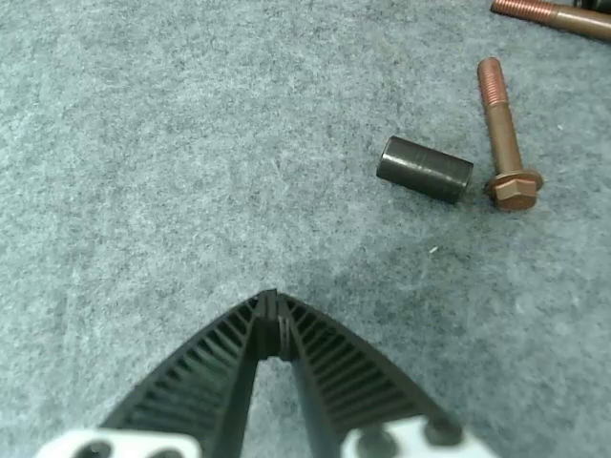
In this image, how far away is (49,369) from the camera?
0.164m

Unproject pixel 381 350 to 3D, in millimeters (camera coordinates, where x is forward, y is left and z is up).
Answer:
(158, -28, -44)

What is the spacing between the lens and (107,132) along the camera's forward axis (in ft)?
0.670

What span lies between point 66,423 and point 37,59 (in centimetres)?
18.2

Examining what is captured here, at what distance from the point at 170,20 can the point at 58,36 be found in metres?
0.061

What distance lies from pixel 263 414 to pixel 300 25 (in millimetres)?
184

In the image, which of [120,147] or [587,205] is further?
[120,147]

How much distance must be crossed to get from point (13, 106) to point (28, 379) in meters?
0.135

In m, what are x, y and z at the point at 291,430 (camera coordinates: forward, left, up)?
(0.150, 0.004, -0.070)

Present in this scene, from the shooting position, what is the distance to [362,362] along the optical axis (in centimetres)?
9.5

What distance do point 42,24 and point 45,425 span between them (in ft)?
0.676

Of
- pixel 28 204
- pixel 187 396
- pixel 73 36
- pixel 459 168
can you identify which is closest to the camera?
pixel 187 396

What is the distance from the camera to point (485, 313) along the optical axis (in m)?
0.160

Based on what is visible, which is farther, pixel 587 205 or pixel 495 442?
pixel 587 205

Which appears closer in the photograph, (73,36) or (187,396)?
(187,396)

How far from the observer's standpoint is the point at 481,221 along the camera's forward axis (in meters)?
0.174

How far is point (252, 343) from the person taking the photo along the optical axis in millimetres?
109

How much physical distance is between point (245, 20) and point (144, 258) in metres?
0.134

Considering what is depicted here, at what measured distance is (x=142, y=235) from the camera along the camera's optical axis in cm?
18.3

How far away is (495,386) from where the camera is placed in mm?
151

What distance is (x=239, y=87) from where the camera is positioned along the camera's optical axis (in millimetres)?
209

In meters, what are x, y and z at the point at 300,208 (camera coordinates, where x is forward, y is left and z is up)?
(0.182, 0.002, 0.009)

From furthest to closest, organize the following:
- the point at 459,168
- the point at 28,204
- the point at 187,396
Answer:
the point at 28,204
the point at 459,168
the point at 187,396
